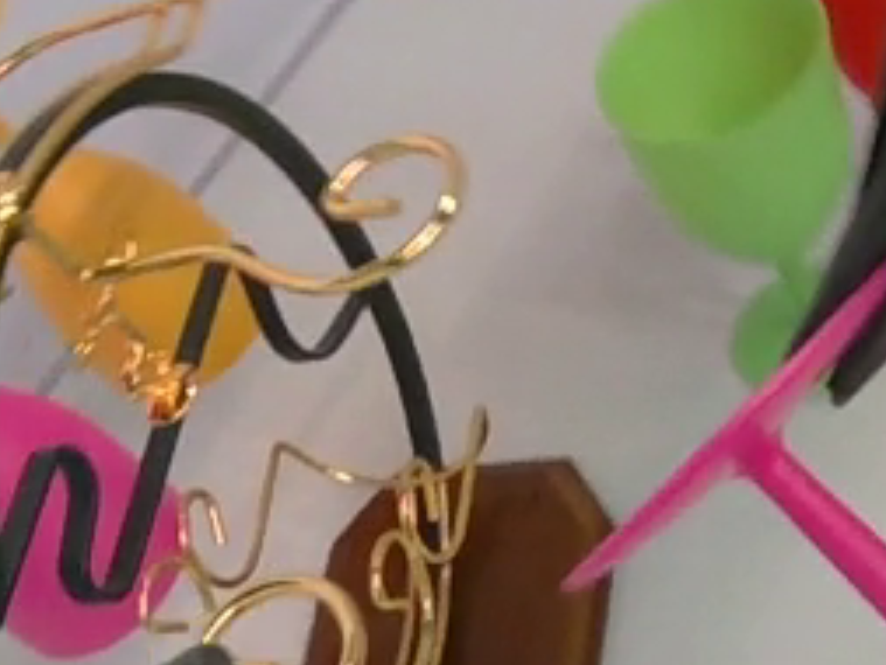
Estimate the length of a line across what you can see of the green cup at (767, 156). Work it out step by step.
Real span: about 6.9 cm
Edges: (669, 208), (846, 116)
Span in the image = sqrt((846 - 669)^2 + (208 - 116)^2) = 199 px
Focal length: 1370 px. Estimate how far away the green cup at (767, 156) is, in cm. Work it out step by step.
Distance = focal length * real span / span in the image = 1370 * 6.9 / 199 = 47.5 cm
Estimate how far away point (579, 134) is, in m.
0.727
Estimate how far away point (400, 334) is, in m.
0.569
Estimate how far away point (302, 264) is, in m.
0.758
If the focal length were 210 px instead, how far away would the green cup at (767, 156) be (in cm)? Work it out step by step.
Distance = focal length * real span / span in the image = 210 * 6.9 / 199 = 7.3 cm
